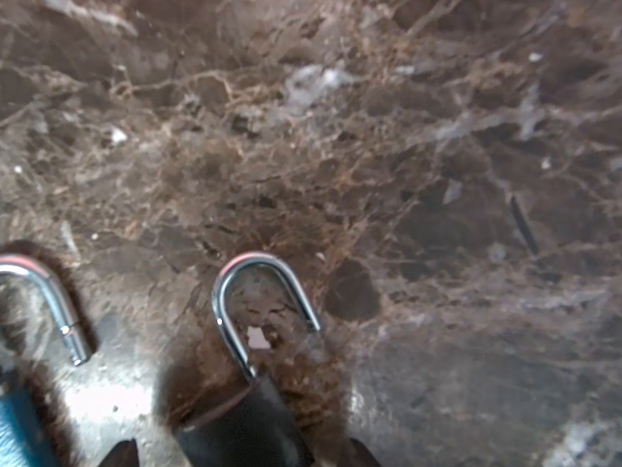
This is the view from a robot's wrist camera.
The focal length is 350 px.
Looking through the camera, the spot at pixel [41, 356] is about 9 cm away.
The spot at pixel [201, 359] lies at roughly 10 cm from the camera.
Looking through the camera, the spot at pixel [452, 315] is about 11 cm away.
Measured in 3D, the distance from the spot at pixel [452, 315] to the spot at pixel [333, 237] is 4 cm.
